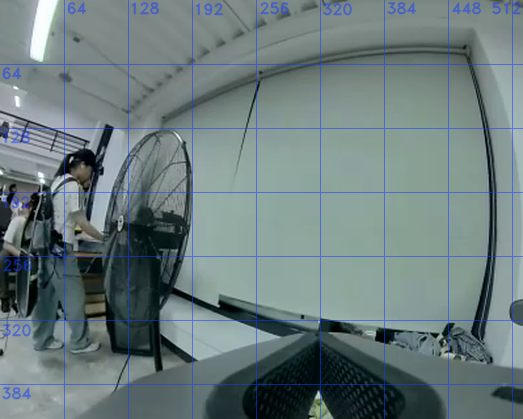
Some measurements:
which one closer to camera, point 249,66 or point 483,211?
Point 483,211 is closer.
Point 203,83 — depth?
Depth: 2.10 m.
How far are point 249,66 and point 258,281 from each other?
1.91 m or so.
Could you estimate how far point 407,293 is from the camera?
Around 0.78 m.
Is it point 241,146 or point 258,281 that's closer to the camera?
Point 258,281 is closest.
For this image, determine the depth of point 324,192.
Close to 1.18 m.
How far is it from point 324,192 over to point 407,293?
Roughly 0.78 m.
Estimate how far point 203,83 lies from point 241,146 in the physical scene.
Straight line: 1.08 m.
